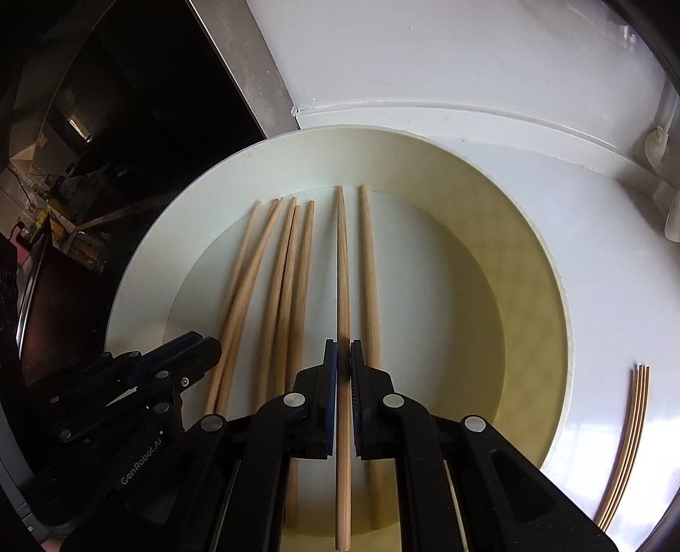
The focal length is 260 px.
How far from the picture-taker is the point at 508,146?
22.1 cm

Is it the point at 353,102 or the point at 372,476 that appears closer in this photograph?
the point at 372,476

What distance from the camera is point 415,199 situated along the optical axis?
0.578ft

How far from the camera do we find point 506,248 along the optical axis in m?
0.120

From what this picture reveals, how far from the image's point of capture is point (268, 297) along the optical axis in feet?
0.589

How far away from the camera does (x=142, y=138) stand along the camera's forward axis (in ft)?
0.690

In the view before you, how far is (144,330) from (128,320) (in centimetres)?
1.8

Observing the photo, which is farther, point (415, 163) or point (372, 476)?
point (415, 163)

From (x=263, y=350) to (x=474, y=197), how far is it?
159 mm

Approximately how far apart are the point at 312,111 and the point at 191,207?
0.602 ft

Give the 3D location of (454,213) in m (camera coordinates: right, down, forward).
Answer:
(0.073, -0.050, 0.154)

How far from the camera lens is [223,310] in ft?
0.611

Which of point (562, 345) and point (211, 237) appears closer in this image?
point (562, 345)

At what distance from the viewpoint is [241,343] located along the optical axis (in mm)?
170

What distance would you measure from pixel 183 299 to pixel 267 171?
132 millimetres

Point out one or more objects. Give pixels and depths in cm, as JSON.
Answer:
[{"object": "chopstick", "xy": [342, 263], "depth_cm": 16.8}, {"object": "large cream plate", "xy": [548, 271], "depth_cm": 9.0}]

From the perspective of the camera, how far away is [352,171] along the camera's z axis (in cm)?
18.6

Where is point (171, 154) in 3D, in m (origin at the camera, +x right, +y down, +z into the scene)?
(-0.209, -0.166, 0.239)
